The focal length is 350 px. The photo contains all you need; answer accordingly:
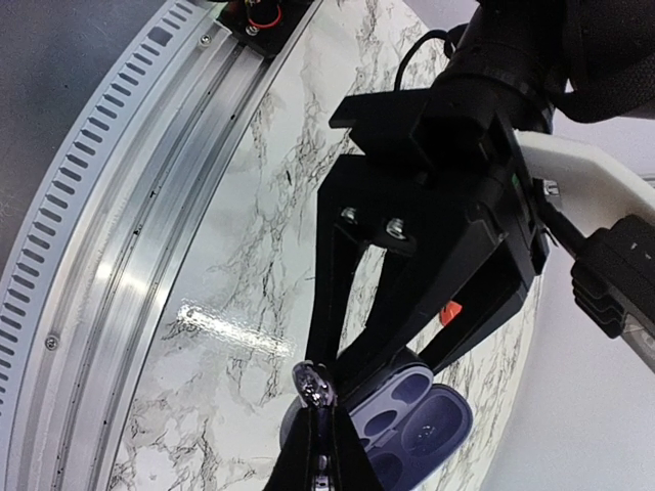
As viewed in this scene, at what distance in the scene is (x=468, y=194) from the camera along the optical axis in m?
0.09

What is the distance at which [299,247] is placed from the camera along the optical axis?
0.32 metres

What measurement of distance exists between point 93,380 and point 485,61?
12.30 inches

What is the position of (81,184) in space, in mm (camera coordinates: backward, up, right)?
(-216, 43, -174)

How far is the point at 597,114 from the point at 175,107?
27.9 centimetres

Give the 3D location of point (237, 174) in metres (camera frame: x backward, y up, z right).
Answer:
(-0.287, 0.057, -0.068)

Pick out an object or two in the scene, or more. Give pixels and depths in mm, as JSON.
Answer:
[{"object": "glossy silvery bud", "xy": [312, 382], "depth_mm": 93}]

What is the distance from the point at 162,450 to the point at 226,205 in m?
0.22

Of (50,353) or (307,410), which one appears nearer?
(307,410)

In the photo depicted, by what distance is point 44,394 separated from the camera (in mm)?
192

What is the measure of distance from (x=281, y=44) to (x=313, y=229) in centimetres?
18.3

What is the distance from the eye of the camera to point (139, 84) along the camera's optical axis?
0.777 feet

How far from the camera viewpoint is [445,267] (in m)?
0.09

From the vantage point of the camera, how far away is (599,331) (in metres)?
0.56

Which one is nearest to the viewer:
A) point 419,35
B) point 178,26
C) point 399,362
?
point 399,362

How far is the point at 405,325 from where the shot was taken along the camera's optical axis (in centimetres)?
9.7

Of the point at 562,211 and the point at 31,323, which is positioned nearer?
the point at 562,211

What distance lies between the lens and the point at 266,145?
0.30 m
